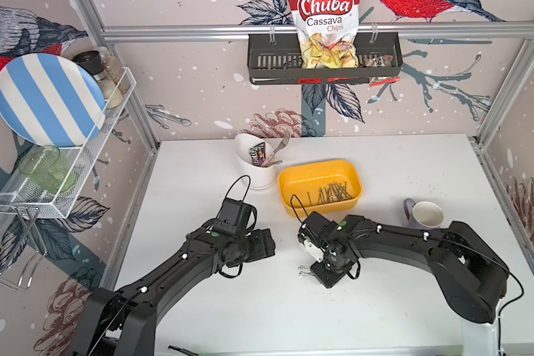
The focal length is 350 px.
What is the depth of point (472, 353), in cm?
62.0
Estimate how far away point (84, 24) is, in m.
0.904
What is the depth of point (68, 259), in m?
0.850
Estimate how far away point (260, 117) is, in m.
1.217
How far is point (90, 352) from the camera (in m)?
0.432
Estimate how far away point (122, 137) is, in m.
1.104
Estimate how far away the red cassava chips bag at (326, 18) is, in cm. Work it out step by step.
Physical size ≈ 15.9 cm
Endpoints: (293, 18), (358, 18)
Size in pixels = 358 - 293 = 65 px
Depth = focal length * physical size / size in pixels = 350 * 15.9 / 65 = 85.6 cm
